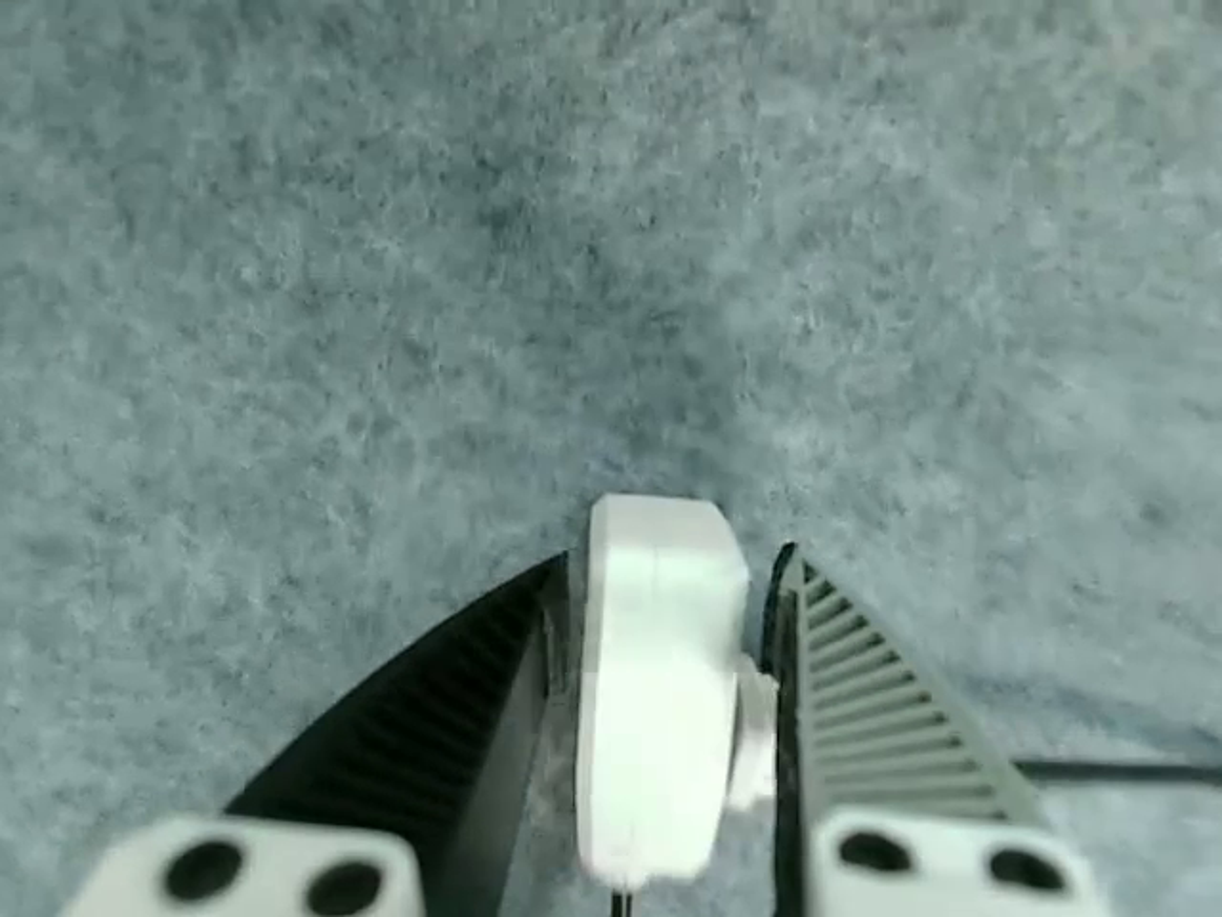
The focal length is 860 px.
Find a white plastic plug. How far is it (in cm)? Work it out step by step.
Location: (661, 707)
Endpoints: (671, 877), (682, 499)
Span in pixels = √((682 − 671)² + (877 − 499)²) = 378 px
Real span ≈ 5.2 cm
Distance from the camera = focal length × real span ÷ span in pixels = 860 × 5.2 ÷ 378 = 11.8 cm
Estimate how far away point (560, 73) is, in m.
0.12
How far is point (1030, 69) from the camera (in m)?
0.12
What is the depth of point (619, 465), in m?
0.13
